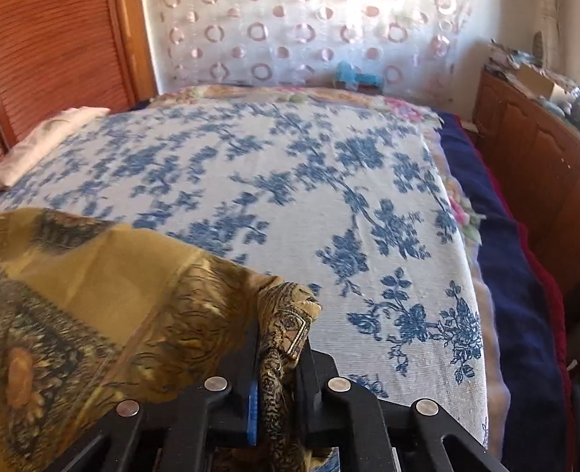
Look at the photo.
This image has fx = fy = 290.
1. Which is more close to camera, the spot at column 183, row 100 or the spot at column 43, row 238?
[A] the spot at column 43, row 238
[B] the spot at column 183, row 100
A
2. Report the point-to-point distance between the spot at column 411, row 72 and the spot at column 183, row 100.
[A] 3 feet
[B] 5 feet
B
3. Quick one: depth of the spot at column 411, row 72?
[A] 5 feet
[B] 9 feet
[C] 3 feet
A
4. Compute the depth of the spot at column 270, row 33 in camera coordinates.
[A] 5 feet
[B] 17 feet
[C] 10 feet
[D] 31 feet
A
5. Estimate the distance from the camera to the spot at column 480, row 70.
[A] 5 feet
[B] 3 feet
A
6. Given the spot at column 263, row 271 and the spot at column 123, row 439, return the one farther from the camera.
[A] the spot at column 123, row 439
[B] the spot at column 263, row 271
B
